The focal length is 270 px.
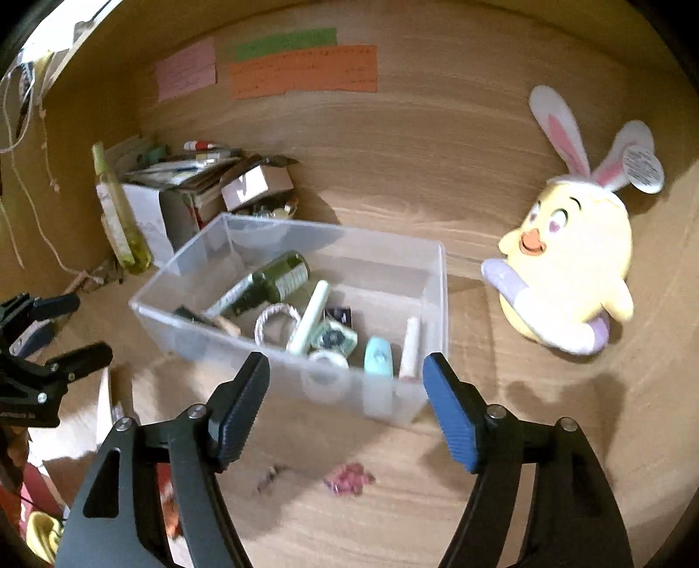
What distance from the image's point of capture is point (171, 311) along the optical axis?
0.234 metres

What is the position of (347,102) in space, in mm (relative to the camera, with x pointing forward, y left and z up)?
(271, -4, 229)

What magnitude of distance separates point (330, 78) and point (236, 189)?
18.7 centimetres

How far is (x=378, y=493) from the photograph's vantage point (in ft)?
0.500

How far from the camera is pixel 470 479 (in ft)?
0.497

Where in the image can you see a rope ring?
(275,319)

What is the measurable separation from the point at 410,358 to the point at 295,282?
139mm

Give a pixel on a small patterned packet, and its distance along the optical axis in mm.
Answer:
[334, 339], 231 mm

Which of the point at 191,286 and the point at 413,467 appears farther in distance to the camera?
the point at 191,286

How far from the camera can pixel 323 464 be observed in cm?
17.0

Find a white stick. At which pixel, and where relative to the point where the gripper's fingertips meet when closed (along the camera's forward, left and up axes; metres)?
[411,345], offset (0.105, -0.059, -0.013)

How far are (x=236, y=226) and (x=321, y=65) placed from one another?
0.752 ft

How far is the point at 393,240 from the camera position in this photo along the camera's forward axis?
0.853 feet

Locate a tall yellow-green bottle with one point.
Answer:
(116,214)

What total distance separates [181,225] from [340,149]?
23.4 cm

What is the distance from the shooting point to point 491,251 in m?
0.334

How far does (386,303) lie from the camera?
11.57 inches

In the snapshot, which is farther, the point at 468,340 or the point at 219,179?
the point at 219,179

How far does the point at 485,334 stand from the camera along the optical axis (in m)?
0.258

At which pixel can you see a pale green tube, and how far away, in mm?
[313,315], 256 mm

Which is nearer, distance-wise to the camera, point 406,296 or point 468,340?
point 468,340

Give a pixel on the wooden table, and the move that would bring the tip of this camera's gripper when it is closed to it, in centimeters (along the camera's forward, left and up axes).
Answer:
[469,327], offset (13.7, -13.4, -0.4)

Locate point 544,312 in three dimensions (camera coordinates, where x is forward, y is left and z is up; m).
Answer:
(0.178, -0.165, -0.018)
